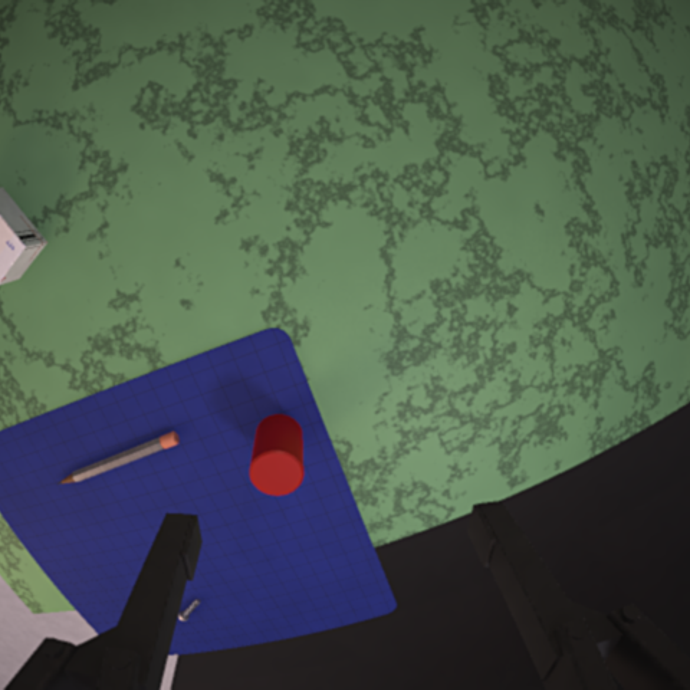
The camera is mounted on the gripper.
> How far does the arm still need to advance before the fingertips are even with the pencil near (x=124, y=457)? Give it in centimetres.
21.2 cm forward.
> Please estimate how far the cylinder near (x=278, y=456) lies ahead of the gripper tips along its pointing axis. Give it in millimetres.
Close to 163 mm.
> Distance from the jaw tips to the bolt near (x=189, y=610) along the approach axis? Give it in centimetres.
21.2 cm or so.
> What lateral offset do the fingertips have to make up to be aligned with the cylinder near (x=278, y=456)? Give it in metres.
0.024 m left.
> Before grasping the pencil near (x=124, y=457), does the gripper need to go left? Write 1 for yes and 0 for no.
1
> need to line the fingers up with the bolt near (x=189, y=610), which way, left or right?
From what I can see, left.
